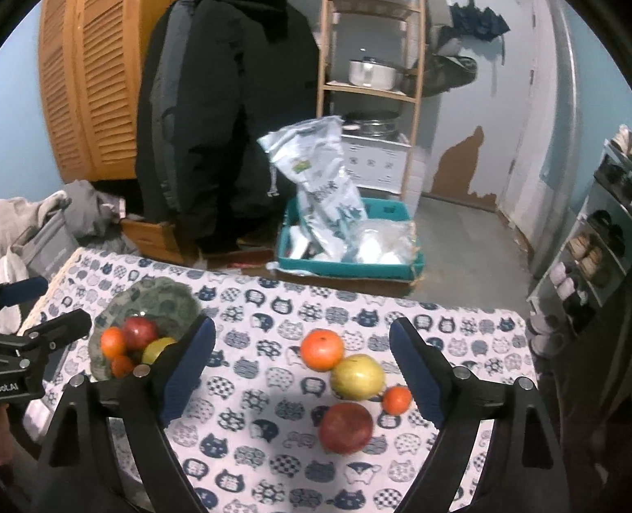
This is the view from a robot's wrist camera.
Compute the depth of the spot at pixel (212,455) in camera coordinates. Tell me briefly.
In camera coordinates, the spot at pixel (212,455) has a depth of 23.2cm.
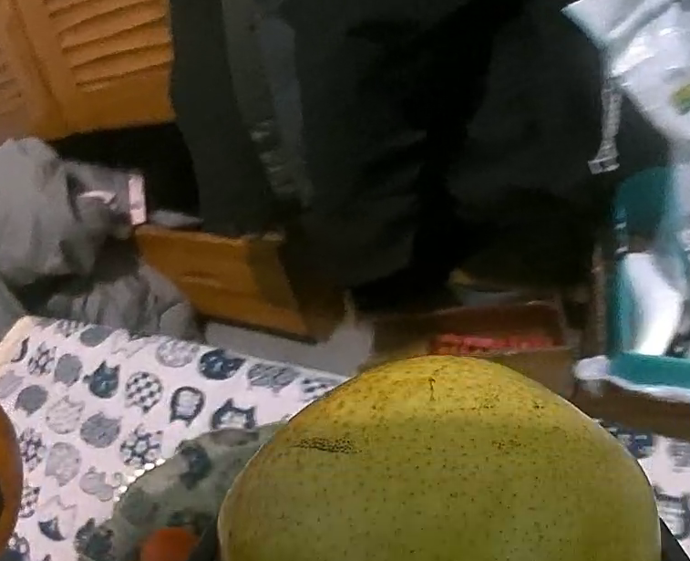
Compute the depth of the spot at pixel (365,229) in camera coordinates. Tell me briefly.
In camera coordinates, the spot at pixel (365,229) has a depth of 53.9cm.
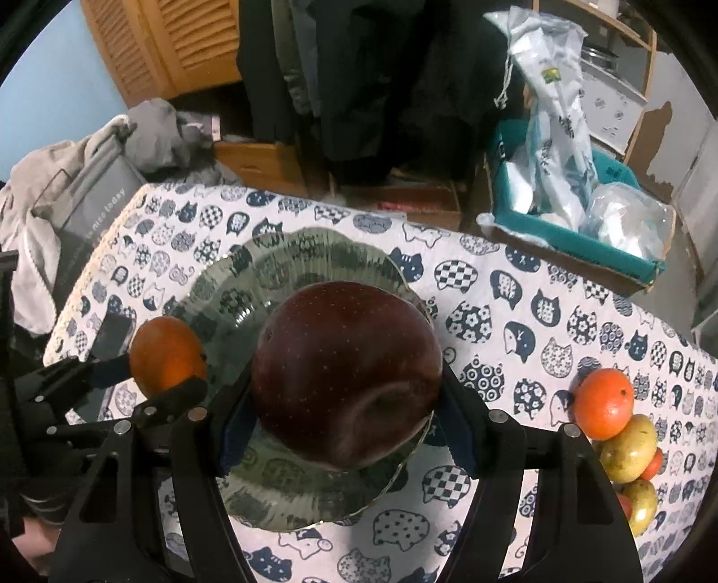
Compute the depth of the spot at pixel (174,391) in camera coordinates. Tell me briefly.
In camera coordinates, the spot at pixel (174,391) has a depth of 12.5cm.
